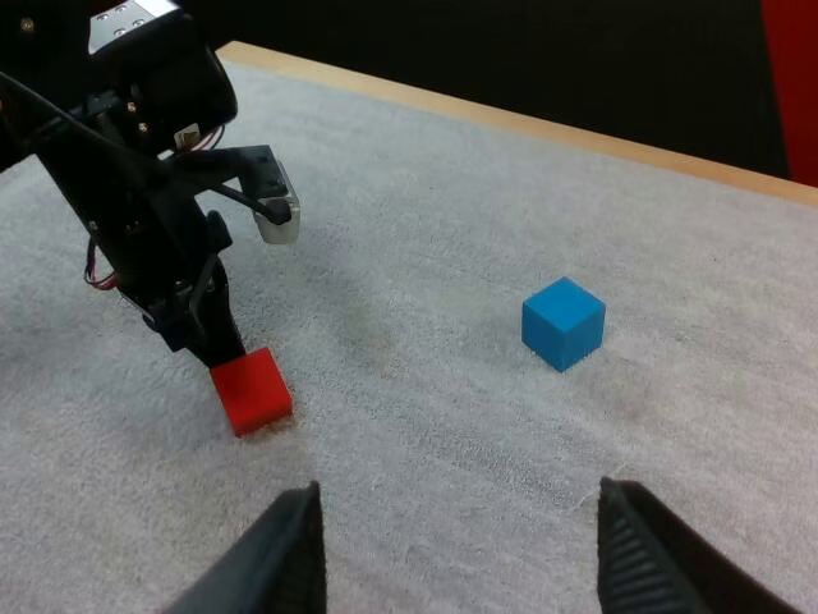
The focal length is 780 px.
For the blue cube at <563, 324>, the width is 2.2 inches.
To grasp the red cube at <252, 390>, the gripper must open about 1.6 inches.
The straight-line distance between the blue cube at <563, 324> and the red cube at <252, 390> is 8.2 inches.
